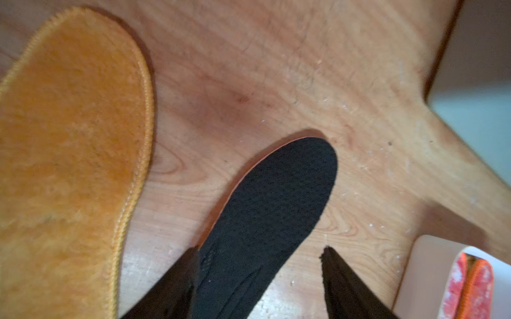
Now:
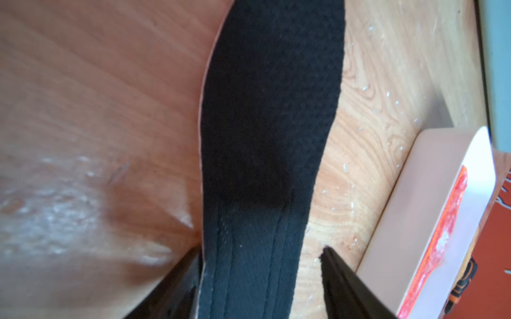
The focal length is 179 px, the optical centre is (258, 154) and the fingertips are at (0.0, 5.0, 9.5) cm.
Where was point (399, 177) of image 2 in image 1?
[402, 280]
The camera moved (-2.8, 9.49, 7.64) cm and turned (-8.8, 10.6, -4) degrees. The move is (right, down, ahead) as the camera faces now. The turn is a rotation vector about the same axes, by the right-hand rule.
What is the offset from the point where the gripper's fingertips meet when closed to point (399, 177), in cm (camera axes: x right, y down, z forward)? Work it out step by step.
In image 1: (402, 280)
Lens distortion: small, but non-square pixels can throw off triangulation
Depth by eye ≈ 18.8 cm
Right of the camera = (x − centre x) × depth ÷ focal length = (399 − 258) × 18.8 ÷ 179 = 14.8 cm
Down from the camera = (y − centre y) × depth ÷ focal length = (177 − 154) × 18.8 ÷ 179 = 2.4 cm
From the fingertips = (right, down, depth) − fingertips = (14.8, 2.4, 18.8) − (0.0, 5.0, 9.5) = (14.8, -2.6, 9.3) cm
Would the fingertips close on that exact spot? no
